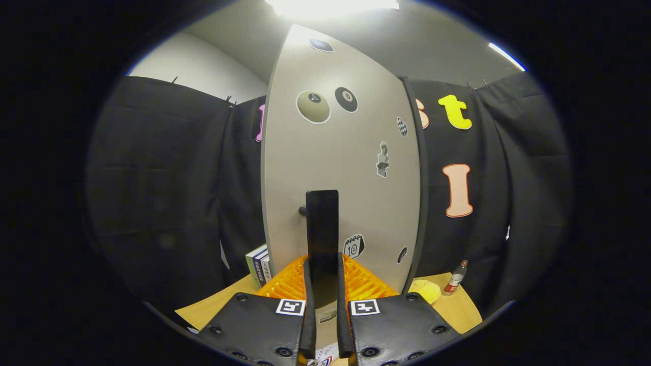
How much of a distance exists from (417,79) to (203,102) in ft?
4.853

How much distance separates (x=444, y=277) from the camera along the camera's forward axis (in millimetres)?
516

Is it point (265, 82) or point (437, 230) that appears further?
point (265, 82)

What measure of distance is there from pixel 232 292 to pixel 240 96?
2.119 m

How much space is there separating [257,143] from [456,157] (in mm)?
1106

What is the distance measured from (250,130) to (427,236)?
124.1 centimetres

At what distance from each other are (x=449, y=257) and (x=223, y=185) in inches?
55.39

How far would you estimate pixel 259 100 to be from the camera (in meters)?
0.956

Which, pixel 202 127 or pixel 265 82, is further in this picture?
pixel 265 82

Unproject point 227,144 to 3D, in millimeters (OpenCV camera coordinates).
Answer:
(-729, -375, 994)

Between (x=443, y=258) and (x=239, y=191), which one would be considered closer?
(x=443, y=258)

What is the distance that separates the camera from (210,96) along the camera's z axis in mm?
868

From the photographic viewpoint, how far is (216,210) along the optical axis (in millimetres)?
923

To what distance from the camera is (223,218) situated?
0.923 m

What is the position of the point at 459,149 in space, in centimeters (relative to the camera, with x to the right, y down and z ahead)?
(62.4, -22.3, 59.9)

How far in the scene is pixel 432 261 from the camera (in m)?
0.629

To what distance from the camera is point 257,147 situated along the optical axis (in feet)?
3.055

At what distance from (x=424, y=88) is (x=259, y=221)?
129.1 centimetres

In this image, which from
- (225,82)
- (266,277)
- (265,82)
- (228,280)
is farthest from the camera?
(265,82)

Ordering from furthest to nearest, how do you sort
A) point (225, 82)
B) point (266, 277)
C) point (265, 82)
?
1. point (265, 82)
2. point (225, 82)
3. point (266, 277)

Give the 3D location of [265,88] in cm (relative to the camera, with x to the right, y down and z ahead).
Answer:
(-94.1, -172.1, 189.4)

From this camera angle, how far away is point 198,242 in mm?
749

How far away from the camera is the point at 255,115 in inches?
37.59
